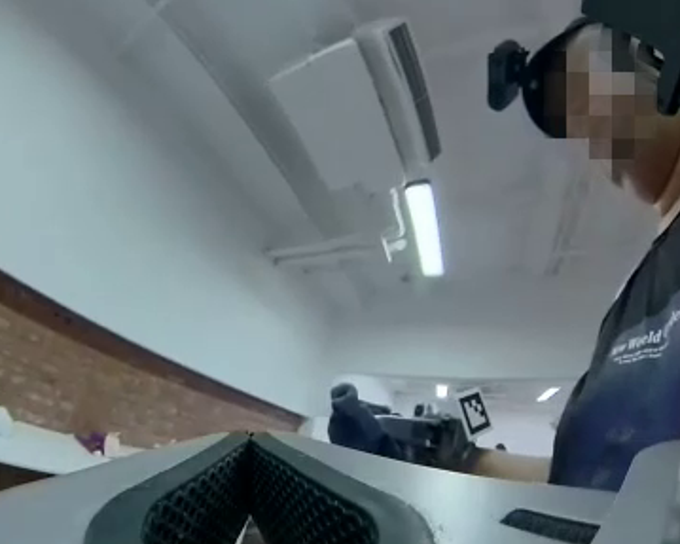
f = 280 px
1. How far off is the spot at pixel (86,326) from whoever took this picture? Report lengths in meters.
1.228 meters
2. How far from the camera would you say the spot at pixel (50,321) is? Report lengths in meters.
1.024 meters
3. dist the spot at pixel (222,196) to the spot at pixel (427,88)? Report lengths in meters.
1.763 meters
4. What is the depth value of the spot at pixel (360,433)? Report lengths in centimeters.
31.9 centimeters
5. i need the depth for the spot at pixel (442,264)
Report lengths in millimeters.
2879 millimeters
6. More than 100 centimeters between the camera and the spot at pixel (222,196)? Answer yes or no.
Yes
